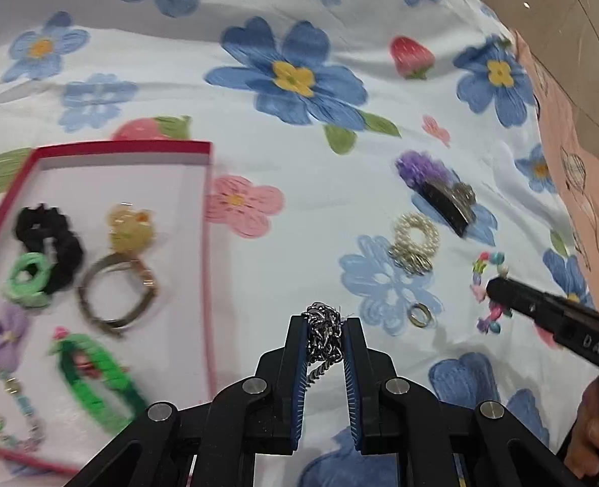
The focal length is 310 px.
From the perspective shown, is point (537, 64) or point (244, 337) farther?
point (537, 64)

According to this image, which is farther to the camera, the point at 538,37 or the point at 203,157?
the point at 538,37

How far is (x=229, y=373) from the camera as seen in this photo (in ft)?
0.619

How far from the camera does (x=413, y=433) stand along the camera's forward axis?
0.191 feet

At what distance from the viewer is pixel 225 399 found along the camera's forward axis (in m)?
0.073

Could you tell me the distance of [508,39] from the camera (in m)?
0.578

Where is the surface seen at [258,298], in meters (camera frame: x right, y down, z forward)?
(-0.032, 0.042, 0.235)

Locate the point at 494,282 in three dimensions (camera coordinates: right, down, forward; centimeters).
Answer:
(14.6, 2.9, 20.0)

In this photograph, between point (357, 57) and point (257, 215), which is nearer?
point (257, 215)

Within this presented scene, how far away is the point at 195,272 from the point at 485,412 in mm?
215

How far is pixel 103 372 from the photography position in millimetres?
145

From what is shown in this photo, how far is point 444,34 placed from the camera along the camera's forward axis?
53.8 cm

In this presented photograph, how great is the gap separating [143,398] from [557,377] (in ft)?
1.375

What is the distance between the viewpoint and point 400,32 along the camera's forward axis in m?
0.522

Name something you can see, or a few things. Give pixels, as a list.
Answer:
- limp silver chain [319,320]

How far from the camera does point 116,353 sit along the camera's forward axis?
173mm

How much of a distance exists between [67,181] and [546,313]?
1.410 ft

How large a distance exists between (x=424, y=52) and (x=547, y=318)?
0.626m
